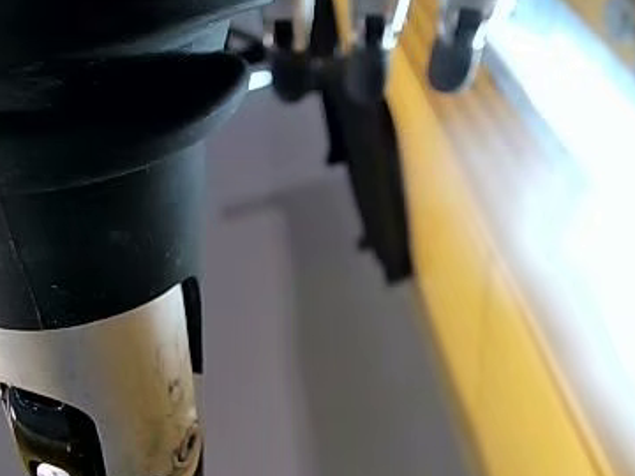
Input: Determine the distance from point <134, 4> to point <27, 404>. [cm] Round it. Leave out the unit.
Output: 5
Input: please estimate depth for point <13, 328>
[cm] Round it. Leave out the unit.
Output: 6
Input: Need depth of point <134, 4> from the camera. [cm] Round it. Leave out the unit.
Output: 5
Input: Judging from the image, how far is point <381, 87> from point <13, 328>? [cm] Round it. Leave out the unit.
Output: 15
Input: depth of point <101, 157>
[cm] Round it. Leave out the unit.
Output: 5
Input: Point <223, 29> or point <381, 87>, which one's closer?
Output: point <223, 29>
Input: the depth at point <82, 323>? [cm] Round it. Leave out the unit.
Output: 6
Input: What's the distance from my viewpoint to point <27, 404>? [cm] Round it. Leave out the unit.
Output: 7
